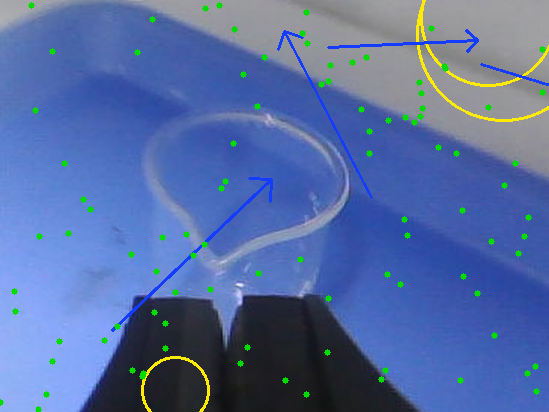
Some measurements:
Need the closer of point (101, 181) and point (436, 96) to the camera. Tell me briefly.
Going with point (101, 181).

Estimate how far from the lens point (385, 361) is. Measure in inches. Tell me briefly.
I'd say 10.9 in.

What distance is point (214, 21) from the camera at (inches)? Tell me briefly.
About 19.0 in.

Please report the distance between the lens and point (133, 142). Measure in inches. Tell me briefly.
I'd estimate 14.1 in.

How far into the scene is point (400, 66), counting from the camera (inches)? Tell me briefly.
It's about 18.0 in away.

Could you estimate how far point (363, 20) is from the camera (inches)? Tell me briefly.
The depth is 18.4 in.

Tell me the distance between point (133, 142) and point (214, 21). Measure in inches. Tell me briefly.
Looks like 6.2 in.

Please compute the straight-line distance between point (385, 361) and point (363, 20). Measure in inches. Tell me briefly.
It comes to 10.1 in.

